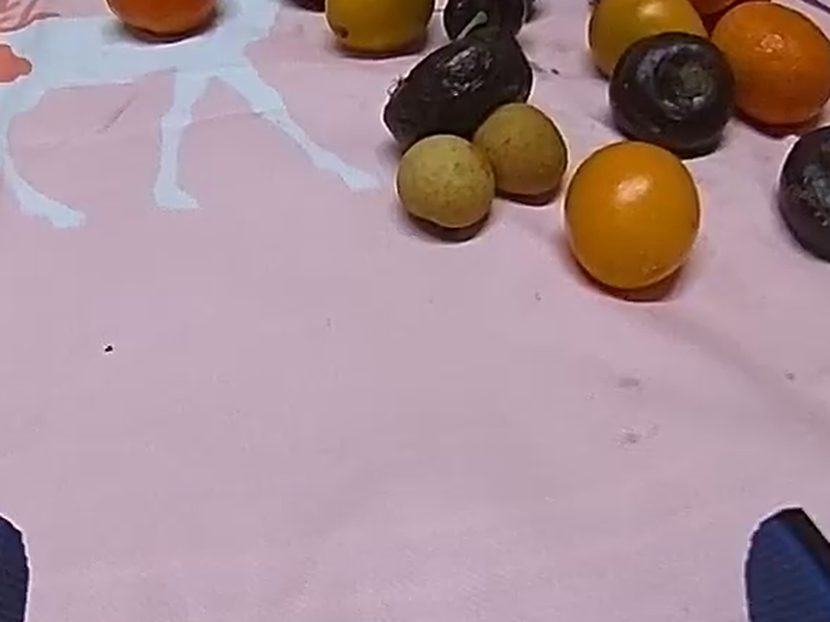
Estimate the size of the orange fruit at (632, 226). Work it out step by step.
True size ≈ 3.8 cm
Edge pixels: (632, 141), (632, 291)
Size in pixels = 291 - 141 = 150 px
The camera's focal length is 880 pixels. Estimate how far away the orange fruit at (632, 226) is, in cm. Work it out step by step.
Distance from the camera = focal length * true size / size in pixels = 880 * 3.8 / 150 = 22.3 cm
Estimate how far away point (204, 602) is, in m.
0.158
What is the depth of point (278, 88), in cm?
28.8
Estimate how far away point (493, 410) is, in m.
0.189
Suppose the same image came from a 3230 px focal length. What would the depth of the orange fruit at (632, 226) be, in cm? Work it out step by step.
Distance from the camera = focal length * true size / size in pixels = 3230 * 3.8 / 150 = 81.8 cm
